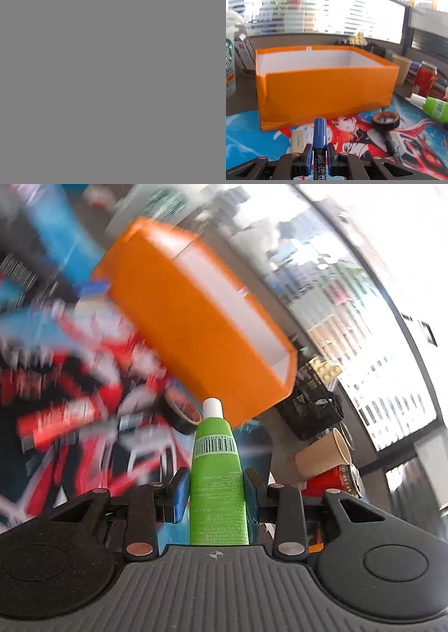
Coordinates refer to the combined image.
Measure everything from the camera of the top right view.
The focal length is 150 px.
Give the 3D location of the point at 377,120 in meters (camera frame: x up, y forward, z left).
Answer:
(-0.054, 0.268, -0.074)

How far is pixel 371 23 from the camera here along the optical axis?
0.609 m

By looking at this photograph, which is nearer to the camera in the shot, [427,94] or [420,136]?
[420,136]

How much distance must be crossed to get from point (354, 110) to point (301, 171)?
0.733 ft

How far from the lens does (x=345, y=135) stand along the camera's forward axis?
0.826ft

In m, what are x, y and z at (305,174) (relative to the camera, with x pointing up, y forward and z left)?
(-0.055, 0.088, 0.020)

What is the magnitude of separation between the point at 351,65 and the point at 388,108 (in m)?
0.191

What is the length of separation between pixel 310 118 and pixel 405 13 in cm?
72.7

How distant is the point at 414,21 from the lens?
650mm

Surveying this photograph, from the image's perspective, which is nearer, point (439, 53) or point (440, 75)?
point (440, 75)

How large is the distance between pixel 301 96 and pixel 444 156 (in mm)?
292

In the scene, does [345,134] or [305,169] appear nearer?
[305,169]

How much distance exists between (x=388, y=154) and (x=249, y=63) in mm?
421

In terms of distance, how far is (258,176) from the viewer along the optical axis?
6.3 cm

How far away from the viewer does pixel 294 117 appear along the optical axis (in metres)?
0.242

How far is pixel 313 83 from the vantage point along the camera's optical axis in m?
0.229

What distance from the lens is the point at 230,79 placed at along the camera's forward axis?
1.022 feet

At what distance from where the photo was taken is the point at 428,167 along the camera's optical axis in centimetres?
19.9

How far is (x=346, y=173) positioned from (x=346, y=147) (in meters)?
0.142

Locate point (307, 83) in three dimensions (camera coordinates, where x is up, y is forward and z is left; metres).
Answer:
(0.010, 0.225, 0.043)

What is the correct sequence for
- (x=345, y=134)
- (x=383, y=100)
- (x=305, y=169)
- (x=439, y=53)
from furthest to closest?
1. (x=439, y=53)
2. (x=383, y=100)
3. (x=345, y=134)
4. (x=305, y=169)

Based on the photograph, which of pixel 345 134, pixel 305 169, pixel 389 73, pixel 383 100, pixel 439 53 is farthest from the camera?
pixel 439 53

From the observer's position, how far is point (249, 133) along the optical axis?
21.9 centimetres
